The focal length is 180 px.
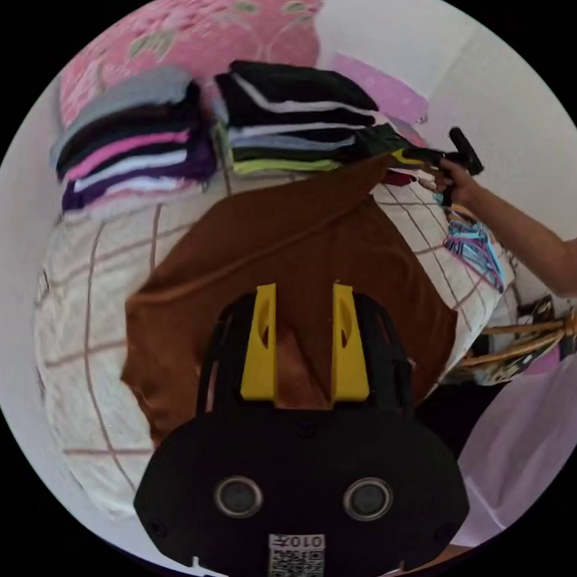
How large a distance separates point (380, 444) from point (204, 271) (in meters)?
0.244

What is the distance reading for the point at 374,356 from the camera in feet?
0.238

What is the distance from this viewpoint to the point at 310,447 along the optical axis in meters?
0.041

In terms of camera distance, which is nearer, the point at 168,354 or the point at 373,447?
the point at 373,447

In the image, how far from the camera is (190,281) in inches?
8.73

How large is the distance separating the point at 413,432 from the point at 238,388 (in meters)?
0.066

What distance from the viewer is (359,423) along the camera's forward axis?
4.5 centimetres

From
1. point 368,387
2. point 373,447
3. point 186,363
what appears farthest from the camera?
point 186,363

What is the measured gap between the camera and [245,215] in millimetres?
262

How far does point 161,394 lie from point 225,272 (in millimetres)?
175

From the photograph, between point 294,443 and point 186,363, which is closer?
point 294,443

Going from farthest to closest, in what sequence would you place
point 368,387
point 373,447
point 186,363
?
1. point 186,363
2. point 368,387
3. point 373,447

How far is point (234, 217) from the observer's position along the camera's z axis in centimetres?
26.2

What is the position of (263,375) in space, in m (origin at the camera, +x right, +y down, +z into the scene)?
(-0.011, 0.035, 0.069)

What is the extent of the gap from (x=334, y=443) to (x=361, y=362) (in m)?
0.037

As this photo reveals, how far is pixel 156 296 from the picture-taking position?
210 mm

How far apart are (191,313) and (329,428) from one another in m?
0.211

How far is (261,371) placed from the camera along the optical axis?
71 mm

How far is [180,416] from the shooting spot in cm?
15.6

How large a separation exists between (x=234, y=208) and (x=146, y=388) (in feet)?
0.949

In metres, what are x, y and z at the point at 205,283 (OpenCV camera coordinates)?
(-0.106, -0.006, 0.220)

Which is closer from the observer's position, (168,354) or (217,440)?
(217,440)

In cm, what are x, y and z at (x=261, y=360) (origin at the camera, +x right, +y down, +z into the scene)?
(-1.2, 3.1, 7.5)
